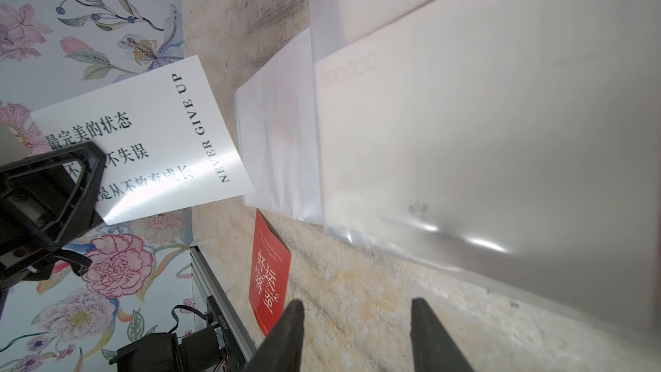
lateral/vertical alignment correction for the white card at (157, 131)
Report lengths in meters. Roughly is fine.
Left 0.13 m / up 0.04 m.
How far in the gripper's pointing direction does the white card at (157, 131) lie beyond the fingertips in meters? Roughly is fine.
0.10 m.
